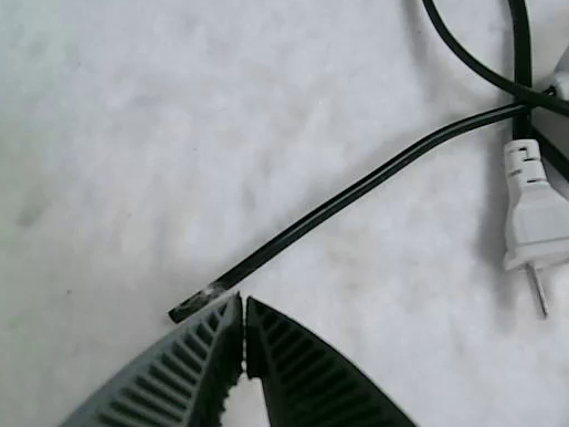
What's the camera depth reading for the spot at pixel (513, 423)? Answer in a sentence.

It's 12.5 centimeters away.

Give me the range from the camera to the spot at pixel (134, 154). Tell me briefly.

Looks like 13.8 centimeters.

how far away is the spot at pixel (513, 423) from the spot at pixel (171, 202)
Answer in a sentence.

I'd say 10.2 centimeters.

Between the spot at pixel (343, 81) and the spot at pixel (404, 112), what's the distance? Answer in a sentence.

They're about 1.9 centimeters apart.

